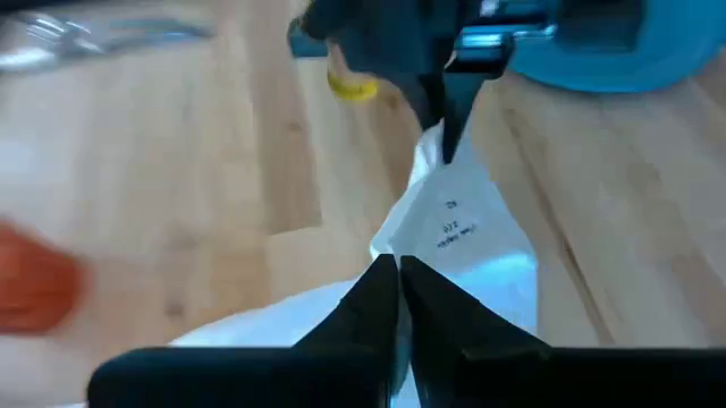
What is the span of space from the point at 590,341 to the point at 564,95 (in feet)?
0.71

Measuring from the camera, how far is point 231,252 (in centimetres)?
28.2

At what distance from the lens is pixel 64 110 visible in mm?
357

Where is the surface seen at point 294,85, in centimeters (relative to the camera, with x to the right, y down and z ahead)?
(-7.0, -11.9, 35.7)

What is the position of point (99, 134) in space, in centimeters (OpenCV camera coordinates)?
(-25.0, -6.9, 34.1)

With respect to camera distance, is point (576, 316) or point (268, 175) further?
point (268, 175)

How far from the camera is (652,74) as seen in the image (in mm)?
327

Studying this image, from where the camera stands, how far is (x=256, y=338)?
0.24 meters

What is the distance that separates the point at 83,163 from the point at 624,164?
46.8 cm

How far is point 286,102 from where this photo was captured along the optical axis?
34.8 centimetres

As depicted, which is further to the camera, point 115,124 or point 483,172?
point 115,124

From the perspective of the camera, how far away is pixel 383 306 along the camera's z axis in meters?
0.07

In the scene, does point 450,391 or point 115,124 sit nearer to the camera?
point 450,391

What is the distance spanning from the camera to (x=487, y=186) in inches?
10.90

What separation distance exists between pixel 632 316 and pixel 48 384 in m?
0.40

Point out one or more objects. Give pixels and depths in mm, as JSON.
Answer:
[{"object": "paper", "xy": [454, 232], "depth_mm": 259}, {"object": "plate", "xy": [613, 62], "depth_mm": 338}]

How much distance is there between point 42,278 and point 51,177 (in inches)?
4.46

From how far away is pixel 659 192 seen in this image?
0.29 metres
